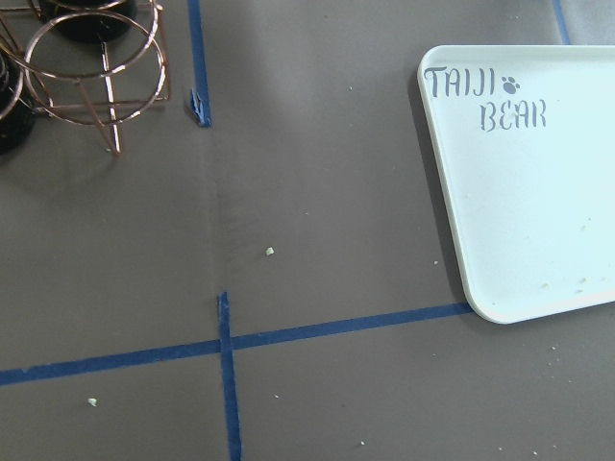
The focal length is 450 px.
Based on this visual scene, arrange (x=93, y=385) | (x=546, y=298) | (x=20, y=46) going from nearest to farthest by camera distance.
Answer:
(x=93, y=385), (x=20, y=46), (x=546, y=298)

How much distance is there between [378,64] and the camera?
419 mm

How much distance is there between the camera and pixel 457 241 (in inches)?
15.58

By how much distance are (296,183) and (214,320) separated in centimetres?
12.9

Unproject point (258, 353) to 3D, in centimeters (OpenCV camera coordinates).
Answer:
(-3.8, 9.3, 34.2)

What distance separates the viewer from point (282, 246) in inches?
14.28

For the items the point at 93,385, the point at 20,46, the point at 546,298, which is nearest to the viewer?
the point at 93,385

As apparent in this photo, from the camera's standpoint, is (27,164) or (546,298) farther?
(546,298)

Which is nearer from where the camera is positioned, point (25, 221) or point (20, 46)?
point (25, 221)

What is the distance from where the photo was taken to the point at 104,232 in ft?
1.091

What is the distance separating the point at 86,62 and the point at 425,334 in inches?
13.93

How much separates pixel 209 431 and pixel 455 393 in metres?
0.200

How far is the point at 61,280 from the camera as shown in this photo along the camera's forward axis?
0.319m

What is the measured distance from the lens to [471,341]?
38.6 centimetres

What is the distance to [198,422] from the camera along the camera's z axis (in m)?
0.322

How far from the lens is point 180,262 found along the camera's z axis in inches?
13.43

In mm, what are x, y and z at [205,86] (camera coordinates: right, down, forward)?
(-86, -122, 374)

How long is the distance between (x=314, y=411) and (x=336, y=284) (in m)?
0.100

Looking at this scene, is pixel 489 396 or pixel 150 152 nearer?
pixel 150 152

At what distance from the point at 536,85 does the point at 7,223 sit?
49.4 centimetres

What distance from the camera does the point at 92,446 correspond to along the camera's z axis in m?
0.303

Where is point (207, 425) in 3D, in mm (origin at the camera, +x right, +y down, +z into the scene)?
(-73, 140, 323)

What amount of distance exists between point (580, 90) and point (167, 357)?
48.4 cm
